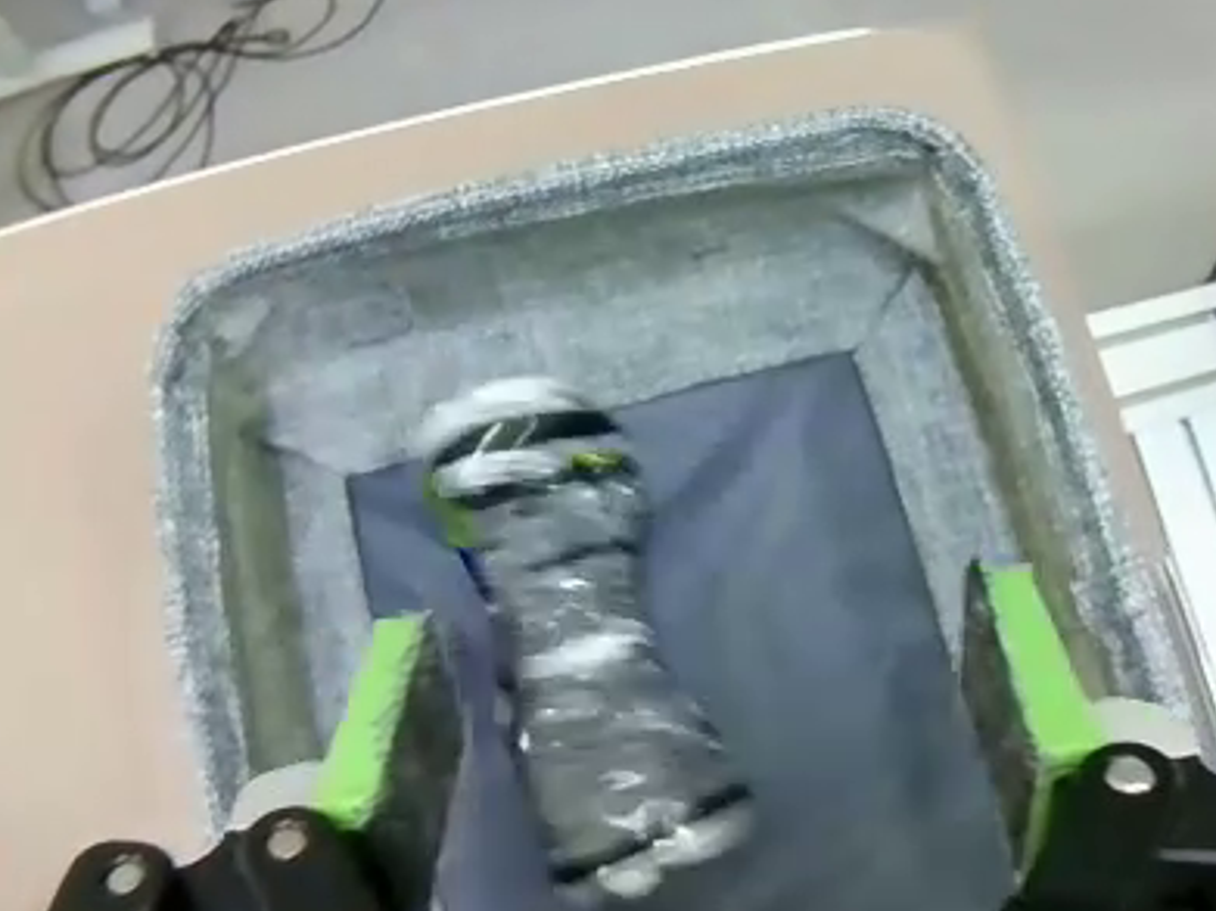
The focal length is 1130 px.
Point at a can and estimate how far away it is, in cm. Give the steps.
Location: (583, 651)
Edges: (503, 380), (664, 874)
Size in pixels = √((664 - 503)² + (874 - 380)²) = 520 px
Real size ≈ 13.2 cm
Depth = focal length × real size / size in pixels = 1130 × 13.2 / 520 = 28.7 cm
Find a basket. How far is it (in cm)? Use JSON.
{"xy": [614, 200], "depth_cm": 29.1}
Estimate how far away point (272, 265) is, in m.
0.279
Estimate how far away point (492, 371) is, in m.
0.334
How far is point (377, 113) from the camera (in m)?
1.394
